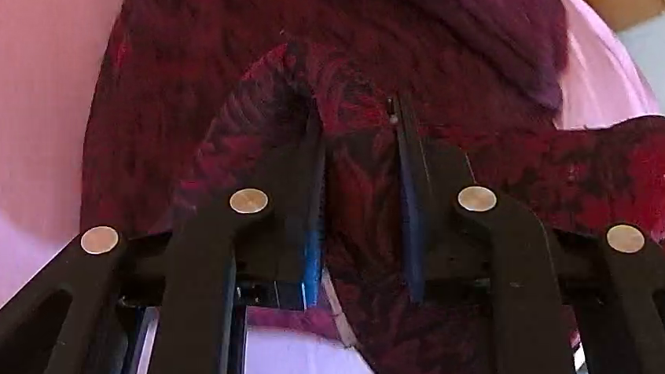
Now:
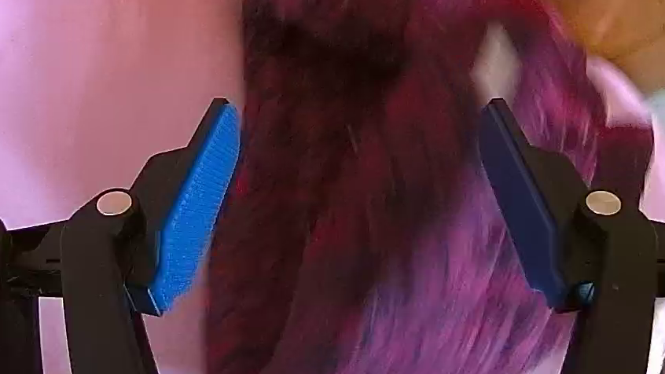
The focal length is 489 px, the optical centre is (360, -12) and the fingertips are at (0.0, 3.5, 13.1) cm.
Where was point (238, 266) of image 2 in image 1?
[109, 139]
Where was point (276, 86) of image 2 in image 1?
out of view
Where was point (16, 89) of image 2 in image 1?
out of view
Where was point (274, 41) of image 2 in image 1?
out of view
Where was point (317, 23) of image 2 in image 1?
out of view
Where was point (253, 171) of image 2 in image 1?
[136, 33]
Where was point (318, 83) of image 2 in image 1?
out of view
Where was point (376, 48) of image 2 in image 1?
out of view
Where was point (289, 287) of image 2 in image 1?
[169, 180]
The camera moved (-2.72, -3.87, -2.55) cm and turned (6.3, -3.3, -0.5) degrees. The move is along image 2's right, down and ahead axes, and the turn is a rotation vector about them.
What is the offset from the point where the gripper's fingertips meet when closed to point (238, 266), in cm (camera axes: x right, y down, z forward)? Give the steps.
Match in image 1: (109, 139)
Lens distortion: too large to triangulate
Depth ≈ 15.7 cm
Right of the camera ≈ -4.6 cm
Down from the camera ≈ 10.4 cm
From the fingertips = (right, down, depth) − fingertips = (-4.6, 10.4, 15.7) − (0.0, 3.5, 13.1) = (-4.6, 6.9, 2.6) cm
Would closing now pinch that exact spot? no
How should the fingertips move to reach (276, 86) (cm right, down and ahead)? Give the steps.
Match in image 1: out of view, so can't triangulate
Depth ≈ 21.3 cm
Right of the camera ≈ -3.8 cm
Down from the camera ≈ 4.4 cm
From the fingertips = (right, down, depth) − fingertips = (-3.8, 4.4, 21.3) − (0.0, 3.5, 13.1) = (-3.8, 0.9, 8.2) cm
Would closing now pinch that exact spot? no
